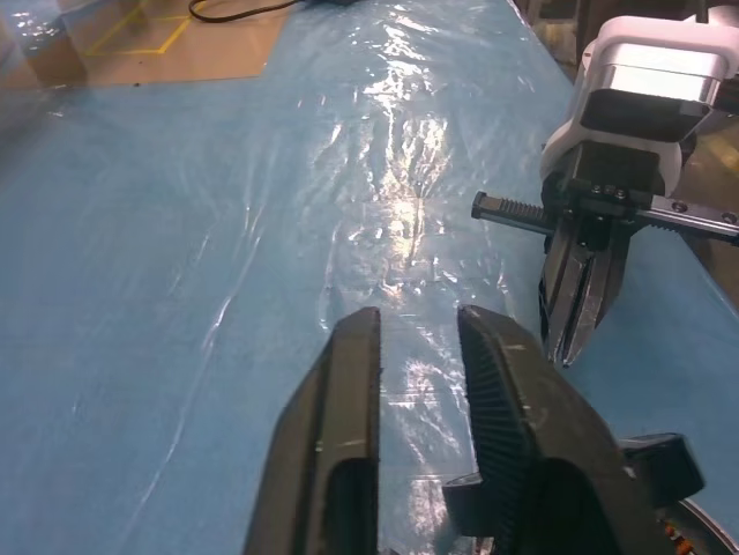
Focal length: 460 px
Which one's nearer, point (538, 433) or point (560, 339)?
Looks like point (538, 433).
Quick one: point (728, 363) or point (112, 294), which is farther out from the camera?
Point (112, 294) is further away.
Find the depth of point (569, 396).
Close to 68 millimeters.
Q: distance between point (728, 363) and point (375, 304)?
approx 189 millimeters
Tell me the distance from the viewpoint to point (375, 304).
277 millimeters from the camera.
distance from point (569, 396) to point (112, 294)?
311 millimeters or so.
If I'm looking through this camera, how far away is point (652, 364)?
Close to 233 millimeters.
